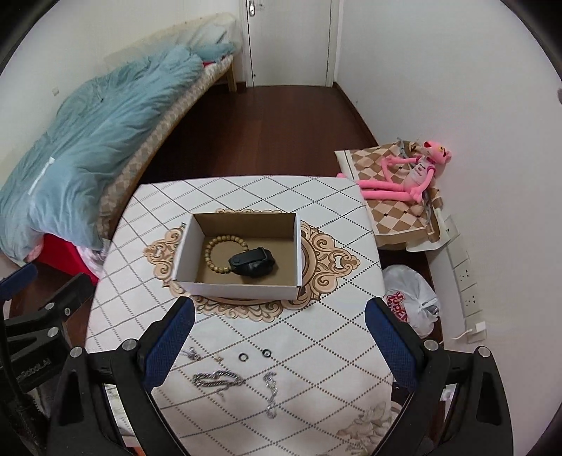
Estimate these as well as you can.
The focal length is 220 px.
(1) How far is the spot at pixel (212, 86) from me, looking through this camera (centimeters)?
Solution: That's 185.2 centimeters.
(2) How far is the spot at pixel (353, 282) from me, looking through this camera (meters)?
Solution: That's 0.345 meters.
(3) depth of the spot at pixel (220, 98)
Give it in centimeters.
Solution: Around 177.0 centimeters.
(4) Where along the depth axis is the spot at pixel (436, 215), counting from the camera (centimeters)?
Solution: Roughly 63.6 centimeters from the viewpoint.
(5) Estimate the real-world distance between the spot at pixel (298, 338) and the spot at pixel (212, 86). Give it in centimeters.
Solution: Roughly 249.4 centimeters in a straight line.
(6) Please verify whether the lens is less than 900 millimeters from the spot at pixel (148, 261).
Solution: Yes.
